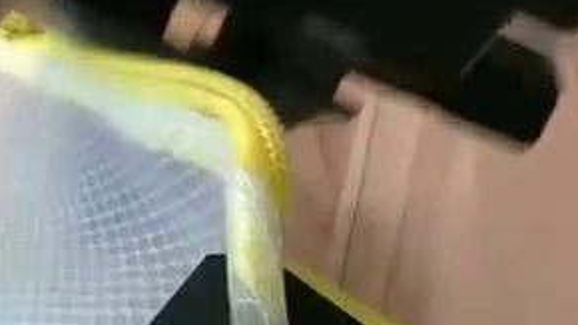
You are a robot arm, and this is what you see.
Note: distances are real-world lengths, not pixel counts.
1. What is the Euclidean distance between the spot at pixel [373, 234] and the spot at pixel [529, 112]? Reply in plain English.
Estimated: 8.5 centimeters.
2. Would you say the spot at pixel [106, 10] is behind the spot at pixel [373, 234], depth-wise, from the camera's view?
no
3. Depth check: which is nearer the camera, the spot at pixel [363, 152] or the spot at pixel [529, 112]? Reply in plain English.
Going with the spot at pixel [529, 112].
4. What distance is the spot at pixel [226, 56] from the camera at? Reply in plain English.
14.8 centimeters or so.
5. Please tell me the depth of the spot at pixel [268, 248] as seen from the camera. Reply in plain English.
9.6 centimeters.
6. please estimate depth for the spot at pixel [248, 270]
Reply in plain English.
Its depth is about 9.4 centimeters.
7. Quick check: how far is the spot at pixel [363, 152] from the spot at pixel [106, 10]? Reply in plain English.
Around 14.7 centimeters.
